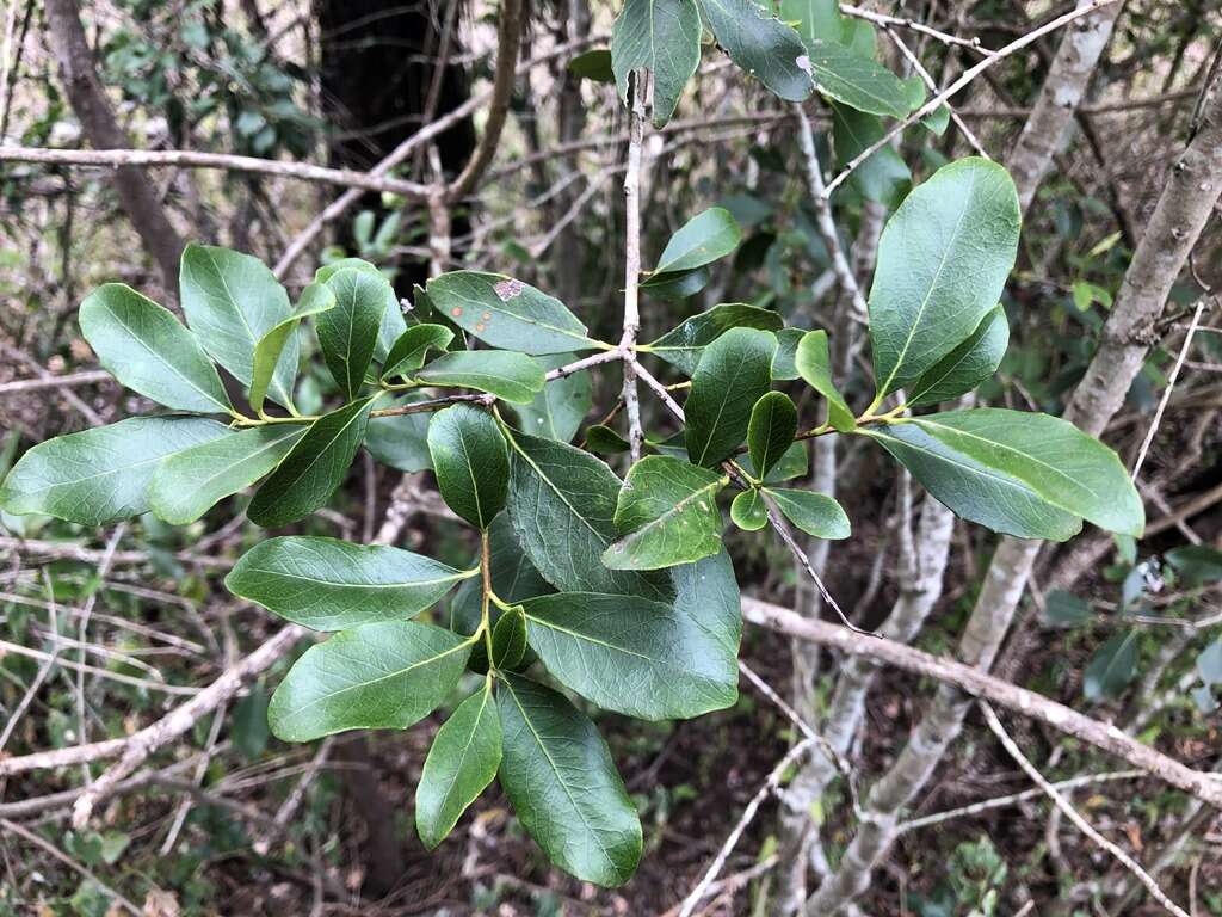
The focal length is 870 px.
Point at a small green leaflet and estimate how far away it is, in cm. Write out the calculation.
Position in the image: (1016, 471)
Edges: (864, 429), (1142, 510)
Span in pixels = √((1142 − 864)² + (510 − 429)²) = 290 px
Actual span ≈ 7.0 cm
Depth = focal length × actual span ÷ span in pixels = 870 × 7.0 ÷ 290 = 21.0 cm
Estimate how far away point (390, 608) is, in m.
0.244
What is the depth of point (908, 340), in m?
0.232
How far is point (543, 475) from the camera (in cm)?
24.7
